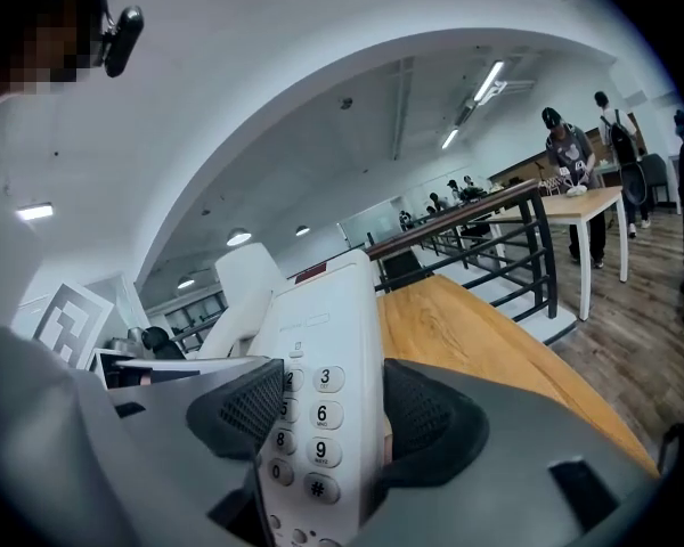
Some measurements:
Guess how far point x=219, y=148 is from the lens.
36.8 inches
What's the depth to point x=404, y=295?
28.3 inches
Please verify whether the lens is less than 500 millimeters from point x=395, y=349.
yes
